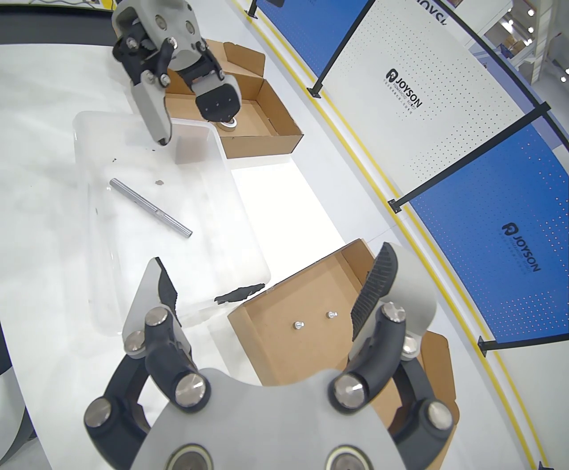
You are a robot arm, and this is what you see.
the rod located at (150, 206) depth value: 346 millimetres
more distant of the spot at pixel (208, 286) / the spot at pixel (298, 23): the spot at pixel (298, 23)
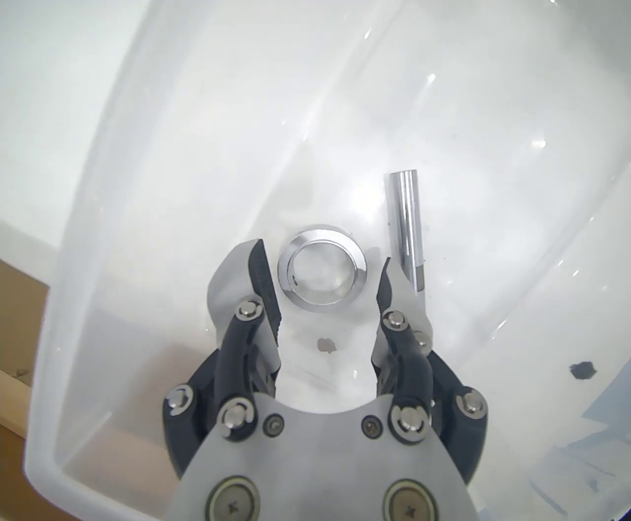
the spot at pixel (232, 337) depth value: 84 millimetres
more distant of the spot at pixel (359, 128) / the spot at pixel (391, 454): the spot at pixel (359, 128)
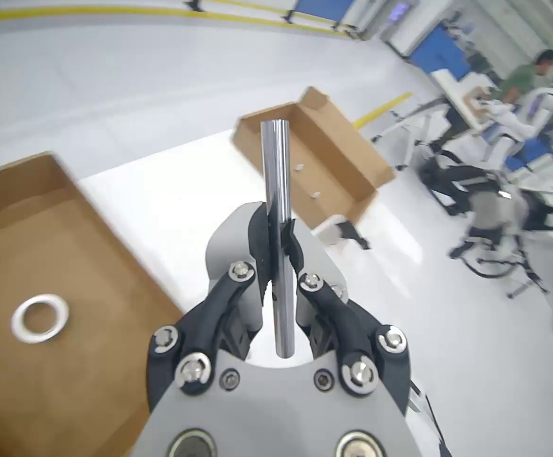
the shiny metal rod located at (278, 200) depth value: 127 millimetres
more distant of the spot at pixel (36, 263) / the spot at pixel (364, 50): the spot at pixel (364, 50)
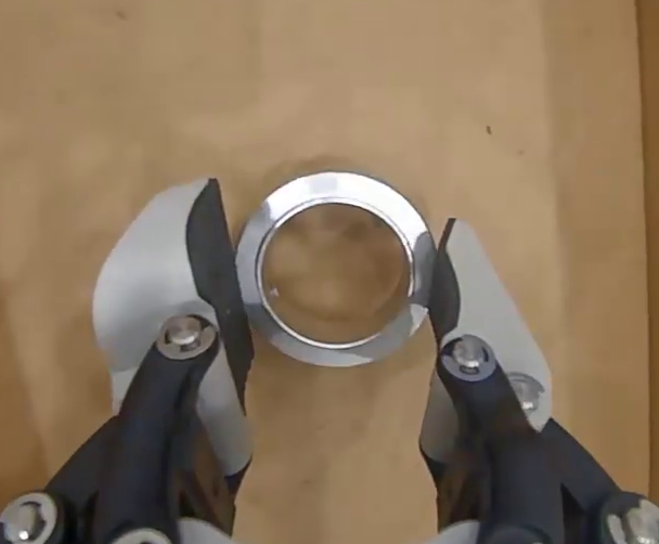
the spot at pixel (555, 214) depth value: 162 millimetres
more distant of the spot at pixel (495, 418) / the spot at pixel (566, 344): the spot at pixel (566, 344)
